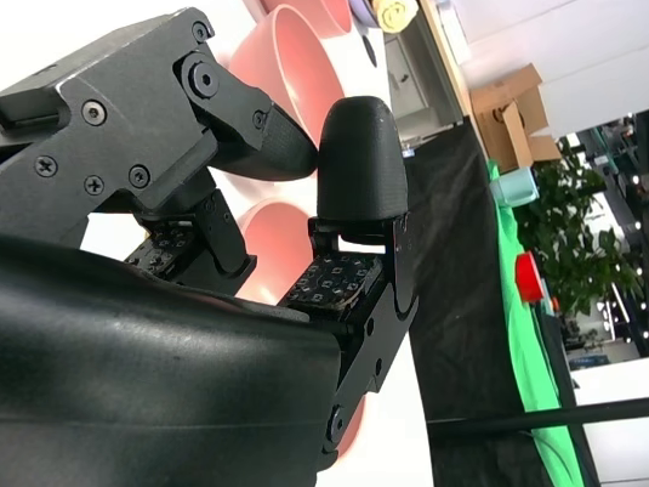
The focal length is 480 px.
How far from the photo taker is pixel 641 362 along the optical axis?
6.768ft

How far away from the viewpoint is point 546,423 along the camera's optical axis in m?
0.677

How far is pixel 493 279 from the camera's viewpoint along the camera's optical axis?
876 millimetres

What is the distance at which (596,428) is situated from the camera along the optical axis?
6.622 feet

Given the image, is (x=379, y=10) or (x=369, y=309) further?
(x=379, y=10)

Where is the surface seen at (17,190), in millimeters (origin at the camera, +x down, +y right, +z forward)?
(-7, -39, 63)

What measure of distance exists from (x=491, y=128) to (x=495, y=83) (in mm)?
283

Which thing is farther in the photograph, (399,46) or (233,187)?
(399,46)

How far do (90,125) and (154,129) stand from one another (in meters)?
0.011

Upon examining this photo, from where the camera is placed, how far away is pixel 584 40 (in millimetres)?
2101

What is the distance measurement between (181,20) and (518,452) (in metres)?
0.779

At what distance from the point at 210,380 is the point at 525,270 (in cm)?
93.1

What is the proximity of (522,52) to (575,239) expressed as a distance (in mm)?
1883

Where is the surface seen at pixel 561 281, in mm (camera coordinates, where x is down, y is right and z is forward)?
(269, 1692, 3331)

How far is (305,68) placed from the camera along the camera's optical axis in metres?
0.360

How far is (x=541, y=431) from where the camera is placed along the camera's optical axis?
2.316 feet

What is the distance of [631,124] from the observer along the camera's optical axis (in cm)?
412.9

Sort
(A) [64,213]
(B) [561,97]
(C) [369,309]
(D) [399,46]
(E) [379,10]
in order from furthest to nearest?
(B) [561,97] → (D) [399,46] → (E) [379,10] → (C) [369,309] → (A) [64,213]

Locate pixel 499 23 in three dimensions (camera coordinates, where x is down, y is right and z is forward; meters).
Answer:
(-1.003, 0.797, 2.096)

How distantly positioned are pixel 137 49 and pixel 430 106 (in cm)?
214.1

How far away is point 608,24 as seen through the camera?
2043 mm

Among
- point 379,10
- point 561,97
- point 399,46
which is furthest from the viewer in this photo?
point 561,97
